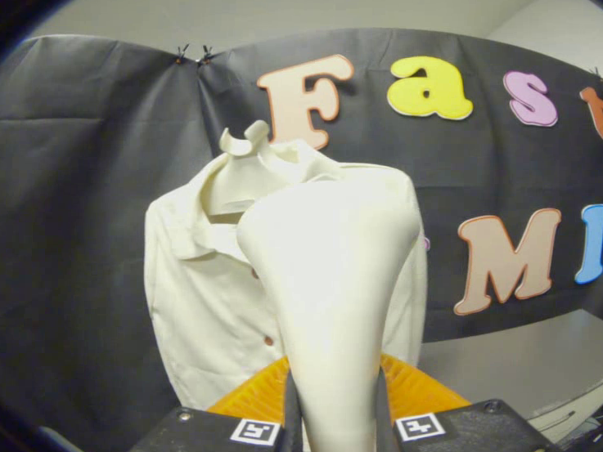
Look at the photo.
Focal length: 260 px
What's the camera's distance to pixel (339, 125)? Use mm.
465 millimetres
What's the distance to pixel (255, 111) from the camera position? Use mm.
507 millimetres
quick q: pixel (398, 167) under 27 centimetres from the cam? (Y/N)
N
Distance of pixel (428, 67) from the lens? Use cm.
40.8 centimetres
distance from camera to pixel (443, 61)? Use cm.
39.6 centimetres
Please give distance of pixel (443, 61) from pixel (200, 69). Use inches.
23.6 inches
